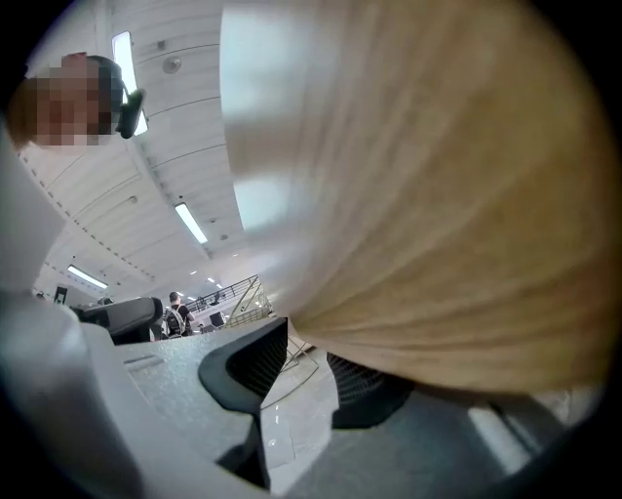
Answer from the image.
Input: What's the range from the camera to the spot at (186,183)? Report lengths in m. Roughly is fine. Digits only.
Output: 1.9
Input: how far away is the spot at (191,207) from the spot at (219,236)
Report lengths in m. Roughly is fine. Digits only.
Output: 1.2
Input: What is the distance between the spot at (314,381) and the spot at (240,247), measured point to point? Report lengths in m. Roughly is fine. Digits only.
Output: 4.2
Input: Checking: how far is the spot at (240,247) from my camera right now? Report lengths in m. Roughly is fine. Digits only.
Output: 4.1
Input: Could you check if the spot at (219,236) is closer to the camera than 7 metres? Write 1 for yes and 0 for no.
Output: 1
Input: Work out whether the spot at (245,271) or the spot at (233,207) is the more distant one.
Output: spot at (245,271)
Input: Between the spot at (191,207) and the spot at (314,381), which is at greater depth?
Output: spot at (191,207)
